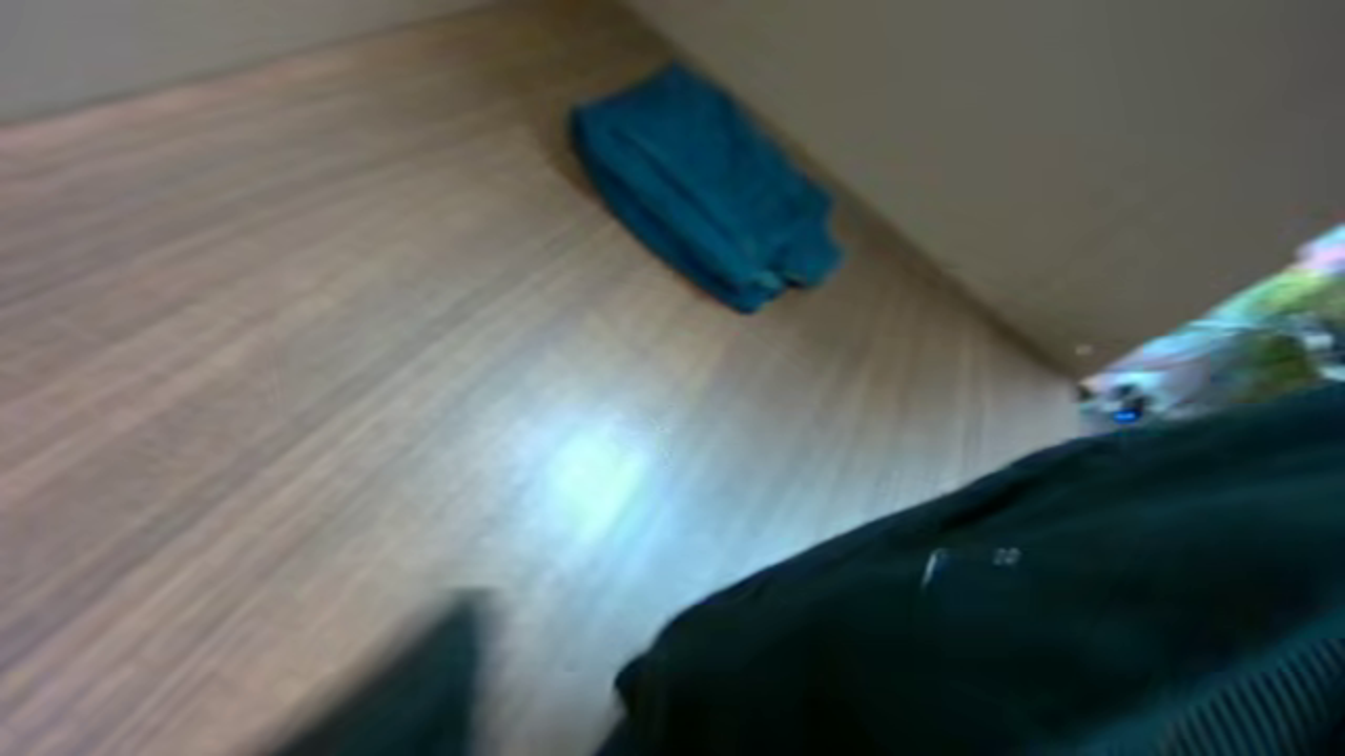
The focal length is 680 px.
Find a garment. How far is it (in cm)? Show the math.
Location: (702, 187)
Opposite edges: (613, 97), (800, 284)
Span in the image = sqrt((800 - 613)^2 + (284 - 97)^2) = 264 px
True span ≈ 23.8 cm
Depth = focal length * true span / span in the image = 680 * 23.8 / 264 = 61.3 cm
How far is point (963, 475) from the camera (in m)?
0.610
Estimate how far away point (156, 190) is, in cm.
37.9
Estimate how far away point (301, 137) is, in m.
0.453
